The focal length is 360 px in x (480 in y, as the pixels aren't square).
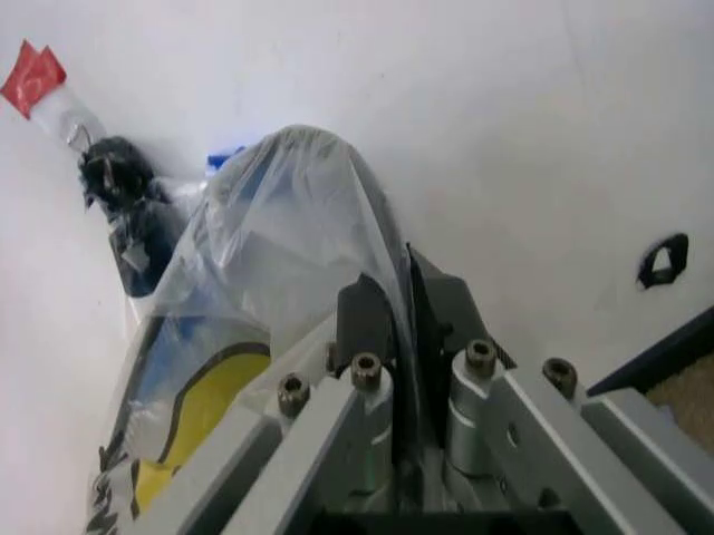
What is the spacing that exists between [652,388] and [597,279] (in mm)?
179

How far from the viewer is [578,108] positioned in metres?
0.349

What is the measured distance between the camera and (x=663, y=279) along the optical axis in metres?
0.431

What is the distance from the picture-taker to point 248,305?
7.98 inches

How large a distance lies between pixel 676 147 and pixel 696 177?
4.3 cm

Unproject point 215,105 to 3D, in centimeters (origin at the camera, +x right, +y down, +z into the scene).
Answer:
(-12.8, -11.4, 33.6)

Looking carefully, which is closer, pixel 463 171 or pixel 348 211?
pixel 348 211

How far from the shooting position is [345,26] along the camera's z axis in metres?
0.314

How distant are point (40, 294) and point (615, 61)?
632 millimetres

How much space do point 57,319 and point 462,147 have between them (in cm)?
48.6

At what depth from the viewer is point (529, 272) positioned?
42.0 centimetres

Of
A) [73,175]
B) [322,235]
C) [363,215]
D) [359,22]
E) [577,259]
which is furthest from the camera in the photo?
[577,259]

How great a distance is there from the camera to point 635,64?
1.096 ft

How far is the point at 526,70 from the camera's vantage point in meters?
0.333

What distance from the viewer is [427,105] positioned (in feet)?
1.123

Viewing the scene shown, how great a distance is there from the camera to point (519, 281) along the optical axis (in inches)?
16.69

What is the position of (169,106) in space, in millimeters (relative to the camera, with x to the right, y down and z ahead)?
(-172, -113, 334)

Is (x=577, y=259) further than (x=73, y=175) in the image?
Yes

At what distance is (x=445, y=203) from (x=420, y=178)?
0.117 feet

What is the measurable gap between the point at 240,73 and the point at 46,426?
472mm

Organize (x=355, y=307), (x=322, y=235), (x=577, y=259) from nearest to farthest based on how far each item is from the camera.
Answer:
(x=355, y=307) < (x=322, y=235) < (x=577, y=259)

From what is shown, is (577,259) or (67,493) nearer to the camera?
(577,259)

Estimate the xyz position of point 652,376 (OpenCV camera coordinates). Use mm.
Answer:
(406, 111, 486)
